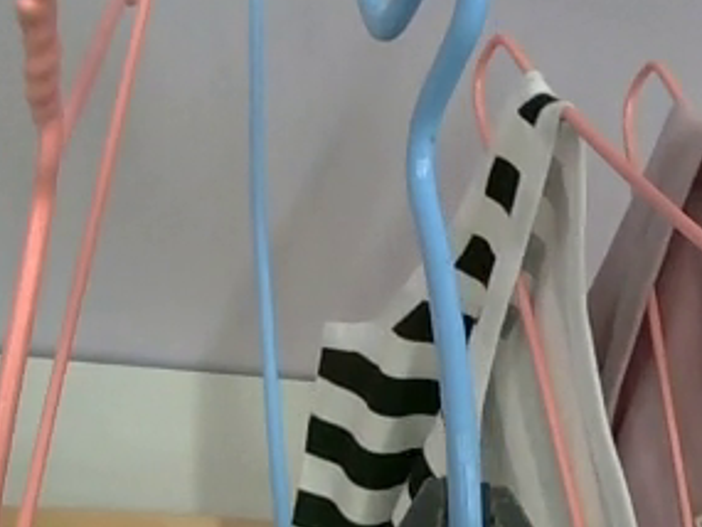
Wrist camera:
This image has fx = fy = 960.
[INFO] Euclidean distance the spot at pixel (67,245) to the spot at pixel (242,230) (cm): 10.8
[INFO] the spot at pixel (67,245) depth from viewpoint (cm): 63.6
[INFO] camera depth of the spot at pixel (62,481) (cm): 65.6
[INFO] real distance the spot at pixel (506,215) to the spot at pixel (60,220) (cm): 34.2
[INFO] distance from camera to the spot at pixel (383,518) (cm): 44.1
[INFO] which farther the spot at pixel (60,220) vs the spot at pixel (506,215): spot at pixel (60,220)
